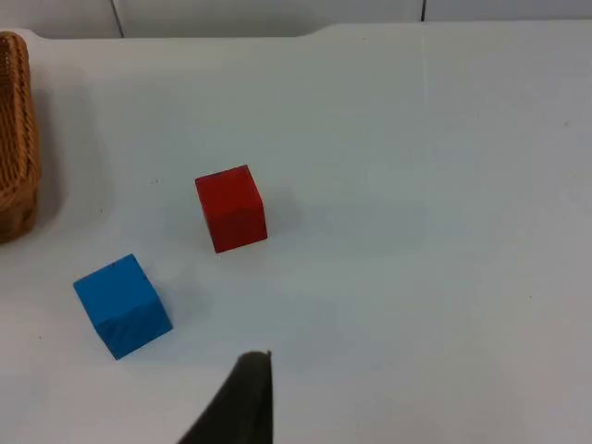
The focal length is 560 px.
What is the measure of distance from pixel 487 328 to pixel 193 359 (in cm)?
22.6

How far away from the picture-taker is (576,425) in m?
0.385

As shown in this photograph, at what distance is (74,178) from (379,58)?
37.0cm

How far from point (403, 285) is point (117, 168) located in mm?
313

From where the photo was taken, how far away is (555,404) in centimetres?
39.5

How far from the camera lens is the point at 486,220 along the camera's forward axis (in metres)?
0.503

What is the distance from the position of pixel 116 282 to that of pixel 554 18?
0.613m

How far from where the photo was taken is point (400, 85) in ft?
2.086

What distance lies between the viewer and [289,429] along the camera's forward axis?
1.298ft

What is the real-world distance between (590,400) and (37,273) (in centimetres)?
45.0

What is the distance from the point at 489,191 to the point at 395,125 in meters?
0.126

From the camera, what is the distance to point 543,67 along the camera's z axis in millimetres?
639

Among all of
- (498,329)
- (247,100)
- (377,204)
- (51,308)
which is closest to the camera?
(498,329)

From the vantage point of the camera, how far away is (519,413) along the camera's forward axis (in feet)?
1.289

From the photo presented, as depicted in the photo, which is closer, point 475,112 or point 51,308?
point 51,308

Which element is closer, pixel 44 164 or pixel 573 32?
pixel 44 164

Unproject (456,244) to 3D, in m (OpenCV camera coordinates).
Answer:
(0.139, 0.006, 0.489)

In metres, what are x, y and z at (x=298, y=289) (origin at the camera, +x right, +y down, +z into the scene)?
(0.003, 0.043, 0.469)

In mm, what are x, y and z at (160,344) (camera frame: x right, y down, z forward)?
(-106, 84, 445)

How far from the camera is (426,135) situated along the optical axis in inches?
22.82

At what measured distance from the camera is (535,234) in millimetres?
490

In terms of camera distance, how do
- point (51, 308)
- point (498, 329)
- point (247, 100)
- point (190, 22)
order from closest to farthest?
1. point (498, 329)
2. point (51, 308)
3. point (247, 100)
4. point (190, 22)

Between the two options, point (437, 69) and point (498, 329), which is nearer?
point (498, 329)
